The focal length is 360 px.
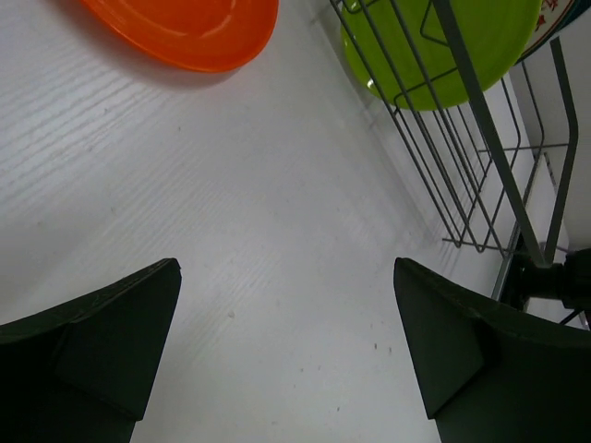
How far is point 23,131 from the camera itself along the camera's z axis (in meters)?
0.17

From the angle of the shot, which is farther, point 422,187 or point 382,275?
point 422,187

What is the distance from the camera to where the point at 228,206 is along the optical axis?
9.58 inches

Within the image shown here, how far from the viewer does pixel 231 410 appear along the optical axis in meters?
0.24

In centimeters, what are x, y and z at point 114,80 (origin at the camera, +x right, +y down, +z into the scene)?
(-10.1, -8.0, 19.7)

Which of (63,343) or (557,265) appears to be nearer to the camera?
(63,343)

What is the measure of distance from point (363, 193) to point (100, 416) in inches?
11.29

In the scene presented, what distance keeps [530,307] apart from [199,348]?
0.67m

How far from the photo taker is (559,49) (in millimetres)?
433

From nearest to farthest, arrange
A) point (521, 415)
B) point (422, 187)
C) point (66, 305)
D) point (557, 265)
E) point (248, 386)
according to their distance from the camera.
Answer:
point (521, 415) → point (66, 305) → point (248, 386) → point (422, 187) → point (557, 265)

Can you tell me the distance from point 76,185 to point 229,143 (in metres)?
0.10

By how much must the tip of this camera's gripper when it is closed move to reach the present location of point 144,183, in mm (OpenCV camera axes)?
(-82, -41, 57)

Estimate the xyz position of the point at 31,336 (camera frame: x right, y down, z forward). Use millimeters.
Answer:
(-54, 22, 72)

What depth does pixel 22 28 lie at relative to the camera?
0.558ft

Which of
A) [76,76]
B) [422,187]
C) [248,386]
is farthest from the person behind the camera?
[422,187]

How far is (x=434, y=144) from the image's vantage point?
0.43 metres

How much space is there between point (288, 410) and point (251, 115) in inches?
8.81

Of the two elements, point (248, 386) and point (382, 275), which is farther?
point (382, 275)

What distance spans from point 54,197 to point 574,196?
96.1 centimetres

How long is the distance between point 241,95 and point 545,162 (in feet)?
2.47

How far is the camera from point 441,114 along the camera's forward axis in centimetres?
31.4

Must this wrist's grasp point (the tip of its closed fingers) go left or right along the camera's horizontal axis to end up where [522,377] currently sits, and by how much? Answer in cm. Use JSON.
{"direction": "right", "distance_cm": 4.7}

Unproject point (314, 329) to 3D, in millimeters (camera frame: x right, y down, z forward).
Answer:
(13, 85, 298)

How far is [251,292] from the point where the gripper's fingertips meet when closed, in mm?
113

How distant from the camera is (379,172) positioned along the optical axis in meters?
0.36

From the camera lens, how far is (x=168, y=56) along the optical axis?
0.21 metres

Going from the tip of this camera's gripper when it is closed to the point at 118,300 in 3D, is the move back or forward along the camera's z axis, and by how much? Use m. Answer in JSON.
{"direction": "back", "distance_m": 0.048}
